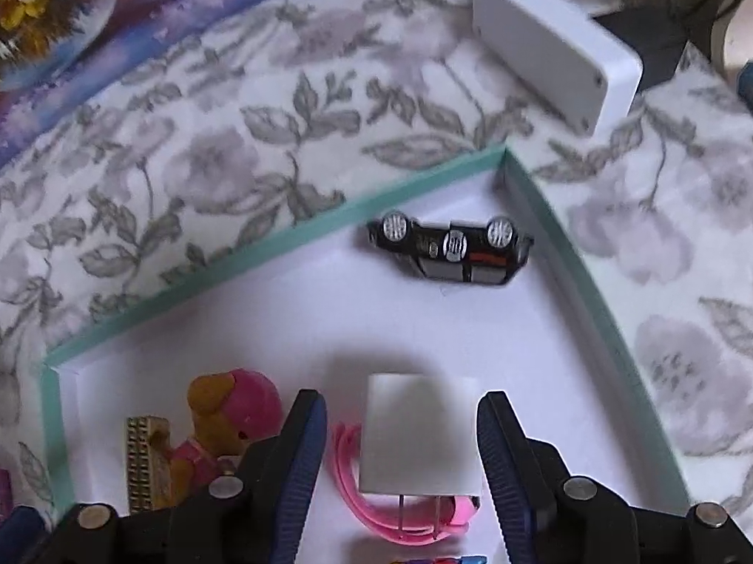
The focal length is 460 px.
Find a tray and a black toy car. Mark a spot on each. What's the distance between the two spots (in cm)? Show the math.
Tray: at (315, 310), depth ≈ 22.1 cm
Black toy car: at (488, 253), depth ≈ 18.3 cm
Offset across the image ≈ 8.1 cm
Depth offset = 22.1 - 18.3 = 3.8 cm
Total distance = sqrt(offset across the image^2 + depth offset^2) = sqrt(8.1^2 + 3.8^2) = 8.9 cm
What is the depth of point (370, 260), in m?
0.225
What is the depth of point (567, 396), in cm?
18.5
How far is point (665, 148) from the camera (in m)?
0.220
